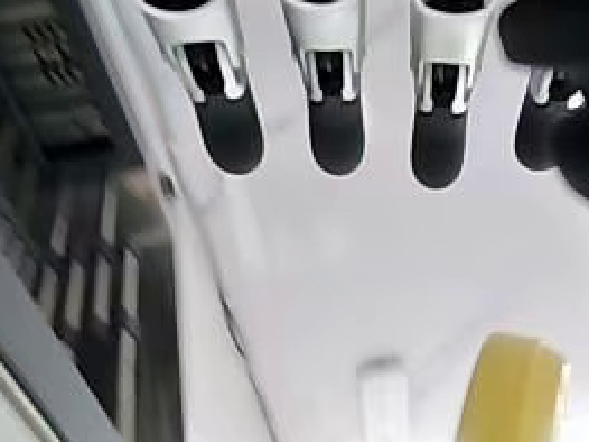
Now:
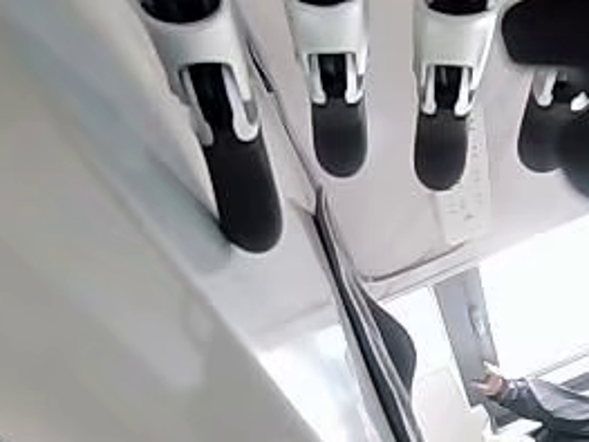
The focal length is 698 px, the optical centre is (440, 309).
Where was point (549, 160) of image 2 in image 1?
on the gripper
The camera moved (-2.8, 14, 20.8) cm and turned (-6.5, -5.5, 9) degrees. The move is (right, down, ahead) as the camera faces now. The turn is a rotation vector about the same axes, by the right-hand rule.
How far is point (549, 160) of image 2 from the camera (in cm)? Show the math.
Same point in image 1: it moves with the camera, so can't triangulate
Depth by eye ≈ 17.8 cm
